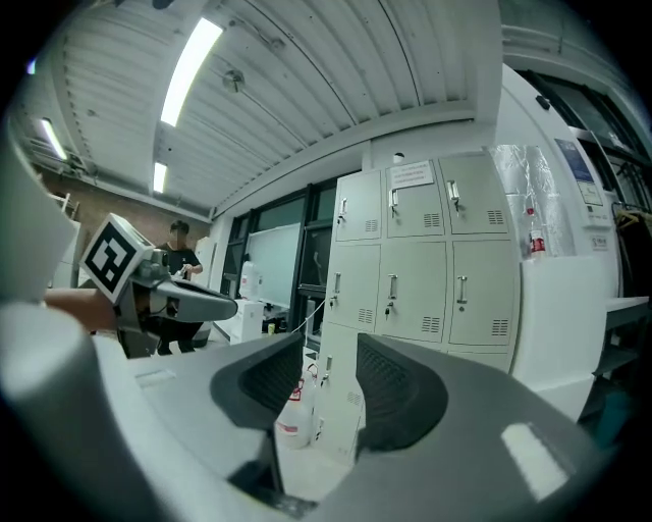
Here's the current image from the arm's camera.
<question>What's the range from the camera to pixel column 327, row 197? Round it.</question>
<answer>about 2.1 m</answer>
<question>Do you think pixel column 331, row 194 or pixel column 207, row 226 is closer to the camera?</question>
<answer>pixel column 331, row 194</answer>
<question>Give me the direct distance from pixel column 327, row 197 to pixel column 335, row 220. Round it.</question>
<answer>about 1.4 m</answer>
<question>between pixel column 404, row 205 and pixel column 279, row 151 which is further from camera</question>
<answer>pixel column 279, row 151</answer>
